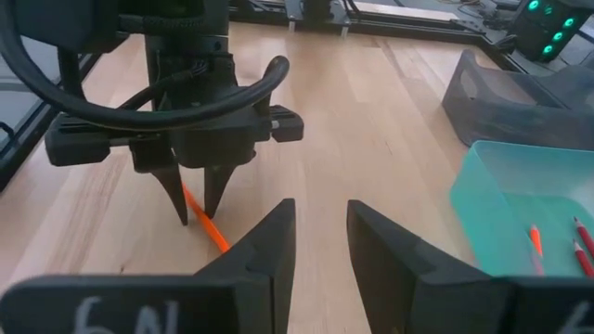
Query: Is the point at x=478, y=85 more than 30 inches from where the picture was taken?
Result: no
Query: The point at x=180, y=123: more than 4.4 inches from the lens or not?
Result: yes
Query: How far apart, point to point, are the point at x=266, y=228 and the point at x=478, y=85? (in inches) A rough figure will do. Digits only.
Result: 16
Query: What distance is the point at x=294, y=84 from the camera at? (in inches) A rough figure will do. Digits only.
Result: 18
Query: Which one's nearer, the point at x=510, y=160 or the point at x=266, y=228?
Result: point at x=266, y=228
Query: What's the camera's distance to the point at x=359, y=301? (in inches) A rough figure will do. Digits only.
Result: 10
Query: Are the camera and the point at x=528, y=54 separated by more than 200 inches?
Result: no
Query: How far is the point at x=510, y=160 located from the point at x=359, y=301? (in inches) A rough figure will do. Digits only.
Result: 9
